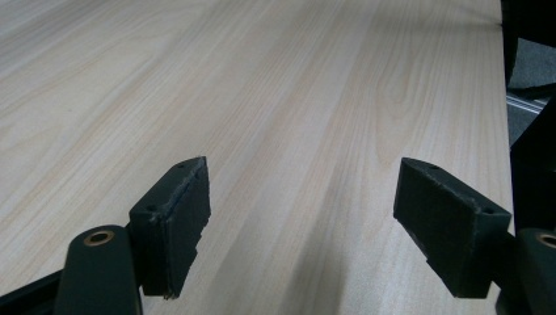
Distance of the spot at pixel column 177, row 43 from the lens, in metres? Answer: 0.197 metres.
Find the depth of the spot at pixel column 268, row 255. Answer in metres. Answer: 0.126 metres.
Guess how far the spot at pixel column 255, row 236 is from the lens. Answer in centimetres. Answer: 13.0 centimetres.
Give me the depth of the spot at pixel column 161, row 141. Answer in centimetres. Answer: 15.3 centimetres.
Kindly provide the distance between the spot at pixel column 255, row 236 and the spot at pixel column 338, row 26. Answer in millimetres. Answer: 179 millimetres.
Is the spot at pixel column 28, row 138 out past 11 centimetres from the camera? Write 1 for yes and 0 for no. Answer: 1
